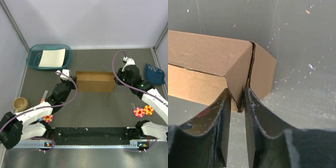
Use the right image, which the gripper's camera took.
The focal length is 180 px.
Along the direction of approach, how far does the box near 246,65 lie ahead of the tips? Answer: 29 millimetres
